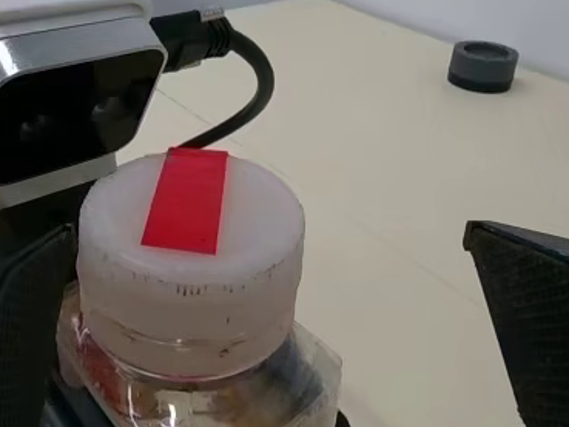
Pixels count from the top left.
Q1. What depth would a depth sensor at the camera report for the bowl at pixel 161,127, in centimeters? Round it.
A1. bowl not found

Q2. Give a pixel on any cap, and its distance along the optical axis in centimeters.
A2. 191,239, 10 centimetres

